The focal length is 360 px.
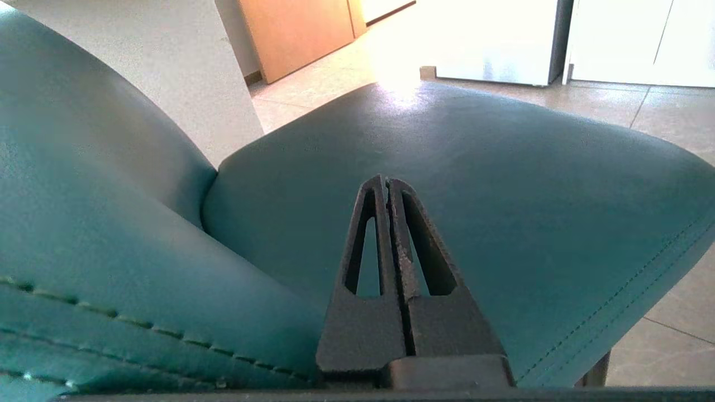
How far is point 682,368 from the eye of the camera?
0.686m

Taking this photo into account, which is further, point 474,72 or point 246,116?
point 474,72

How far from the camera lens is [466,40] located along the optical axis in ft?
6.139

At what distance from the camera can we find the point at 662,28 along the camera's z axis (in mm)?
1379

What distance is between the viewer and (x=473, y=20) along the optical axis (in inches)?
70.31

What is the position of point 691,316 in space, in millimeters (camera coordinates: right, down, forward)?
(696, 242, 751)

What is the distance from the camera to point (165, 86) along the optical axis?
3.654 ft

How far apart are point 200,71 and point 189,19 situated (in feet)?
0.503

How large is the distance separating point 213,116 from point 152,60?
25.2 centimetres

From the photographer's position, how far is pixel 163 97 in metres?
1.118

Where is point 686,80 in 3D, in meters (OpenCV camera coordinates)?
(1.295, -0.487, 1.420)

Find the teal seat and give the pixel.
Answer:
[503, 185]

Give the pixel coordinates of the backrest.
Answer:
[84, 224]

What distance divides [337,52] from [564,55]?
5.573ft

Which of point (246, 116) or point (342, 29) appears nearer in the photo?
point (246, 116)

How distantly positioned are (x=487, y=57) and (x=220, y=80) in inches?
52.81

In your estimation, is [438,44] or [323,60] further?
[323,60]

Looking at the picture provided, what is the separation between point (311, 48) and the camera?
2715mm

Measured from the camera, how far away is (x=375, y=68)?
2.407 metres
